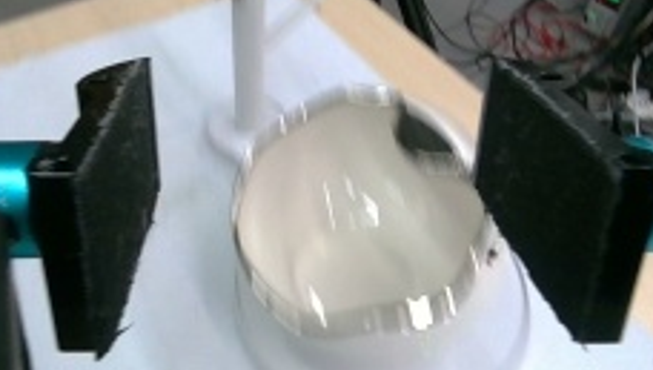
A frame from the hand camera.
For the surface at column 345, row 67 versus the surface at column 250, row 236, closer to the camera is the surface at column 250, row 236.
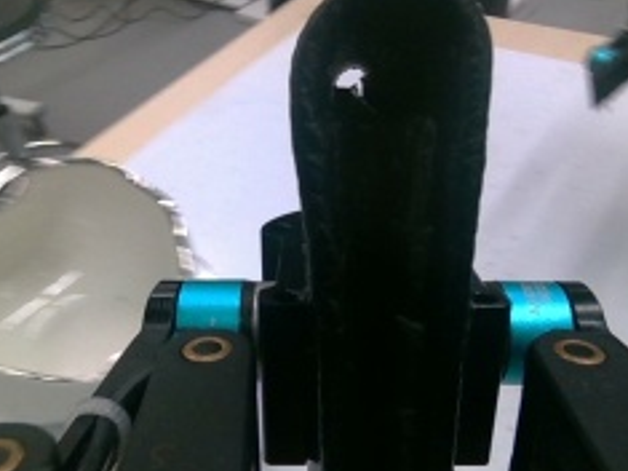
For the surface at column 110, row 215 versus the surface at column 204, row 365, closer to the camera is the surface at column 204, row 365.
